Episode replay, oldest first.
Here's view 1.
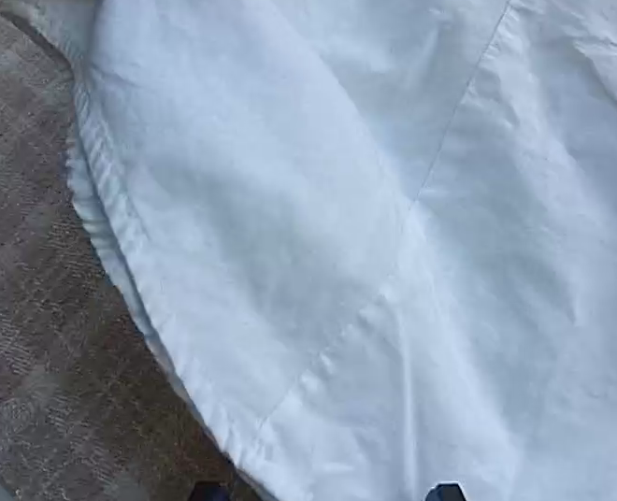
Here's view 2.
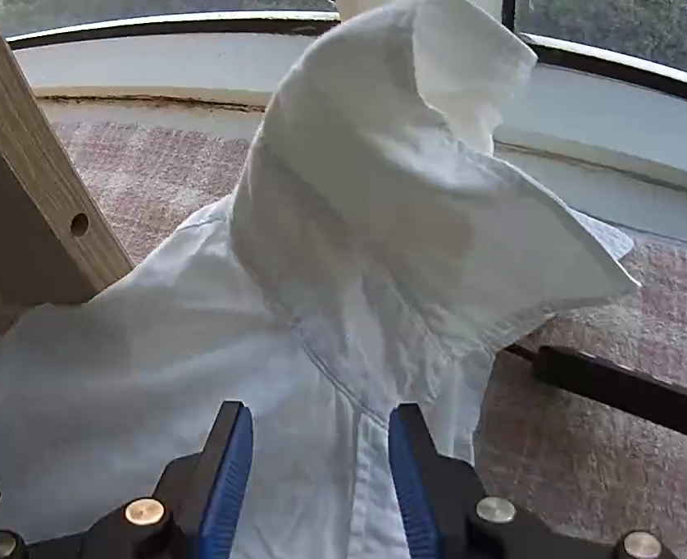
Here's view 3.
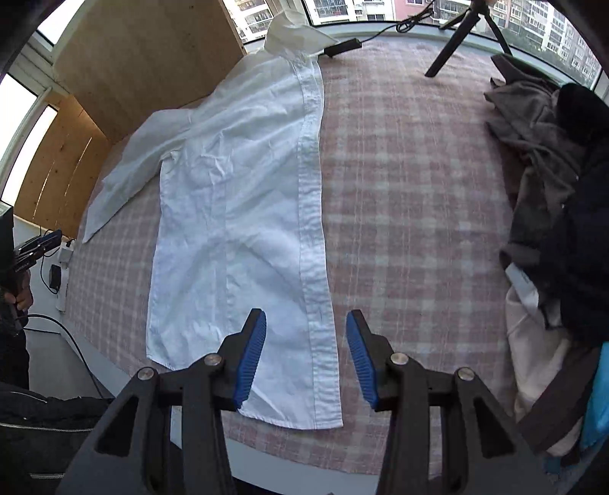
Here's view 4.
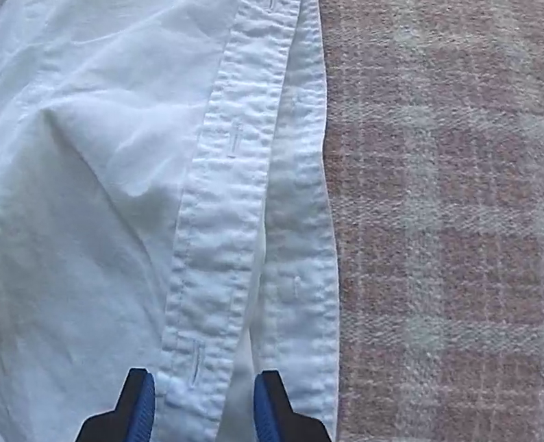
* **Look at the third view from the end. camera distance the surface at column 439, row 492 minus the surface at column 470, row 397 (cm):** -8.2
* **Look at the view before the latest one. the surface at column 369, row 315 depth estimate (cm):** 20.4
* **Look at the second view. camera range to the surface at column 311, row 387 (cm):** 17.1
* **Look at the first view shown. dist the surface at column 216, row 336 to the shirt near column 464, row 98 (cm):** 9.8
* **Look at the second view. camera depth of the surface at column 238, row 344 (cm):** 17.6
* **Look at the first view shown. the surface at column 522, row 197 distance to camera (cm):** 14.4
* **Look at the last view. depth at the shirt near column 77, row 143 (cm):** 14.1
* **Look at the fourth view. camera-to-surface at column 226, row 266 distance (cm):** 12.5
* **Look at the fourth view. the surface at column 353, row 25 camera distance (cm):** 16.3
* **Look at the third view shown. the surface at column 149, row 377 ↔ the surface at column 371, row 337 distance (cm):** 8.7
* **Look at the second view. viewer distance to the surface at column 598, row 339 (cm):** 19.7
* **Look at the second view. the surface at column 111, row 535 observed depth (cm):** 6.7
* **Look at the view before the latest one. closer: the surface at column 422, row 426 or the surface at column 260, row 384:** surface at column 422, row 426
